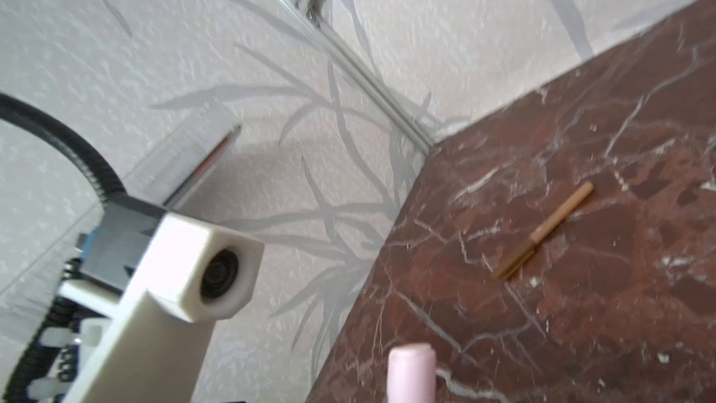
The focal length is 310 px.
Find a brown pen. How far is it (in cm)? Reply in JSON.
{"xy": [545, 231], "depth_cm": 33.9}
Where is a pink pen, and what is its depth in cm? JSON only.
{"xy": [412, 373], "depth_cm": 8.1}
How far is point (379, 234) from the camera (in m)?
0.730
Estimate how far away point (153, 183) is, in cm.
41.5
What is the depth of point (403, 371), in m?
0.081
